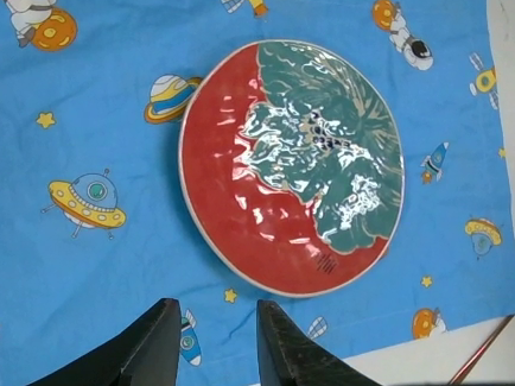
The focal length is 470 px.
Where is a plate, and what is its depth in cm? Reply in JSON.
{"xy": [292, 164], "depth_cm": 40.1}
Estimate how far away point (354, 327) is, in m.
0.433
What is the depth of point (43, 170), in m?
0.333
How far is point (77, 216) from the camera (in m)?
0.341
